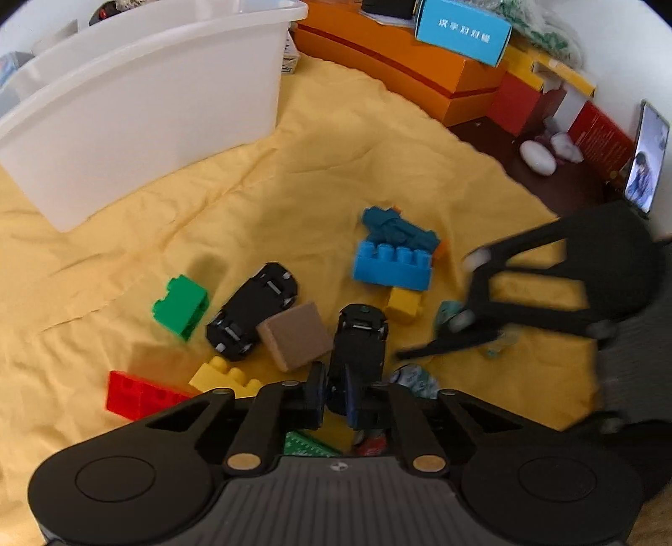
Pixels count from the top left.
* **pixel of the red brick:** [139, 397]
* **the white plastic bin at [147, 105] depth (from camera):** 16.5 centimeters.
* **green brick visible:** True.
